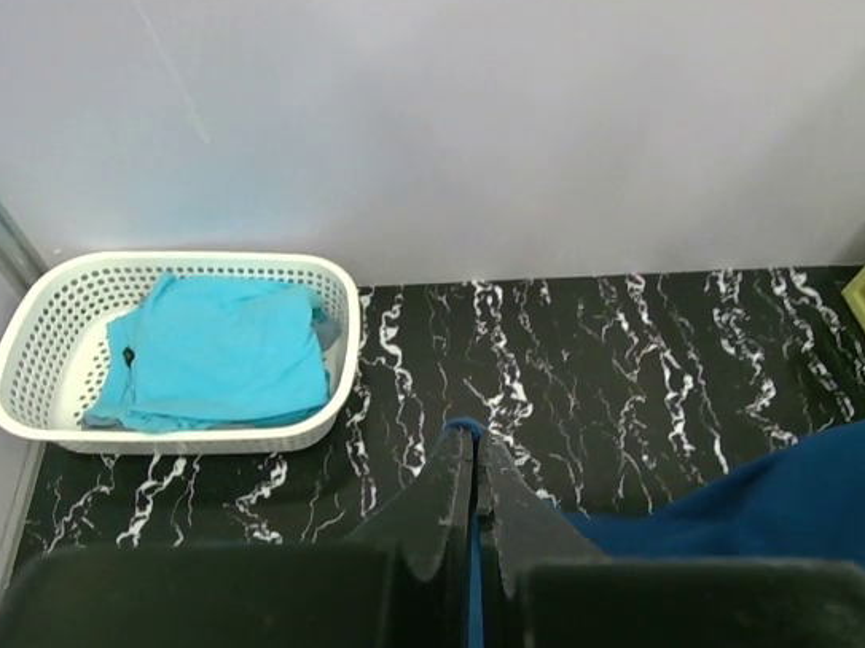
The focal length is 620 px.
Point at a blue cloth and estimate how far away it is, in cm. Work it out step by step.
Pixel: (217, 352)
Opposite edges: (110, 353), (320, 353)
Size in pixels = 320 - 110 = 210 px
True size ≈ 23.8 cm
Depth = focal length * true size / size in pixels = 620 * 23.8 / 210 = 70.3 cm
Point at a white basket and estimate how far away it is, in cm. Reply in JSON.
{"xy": [50, 366], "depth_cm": 67.1}
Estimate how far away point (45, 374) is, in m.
0.661
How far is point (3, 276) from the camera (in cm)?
65.9
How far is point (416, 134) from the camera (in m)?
0.639
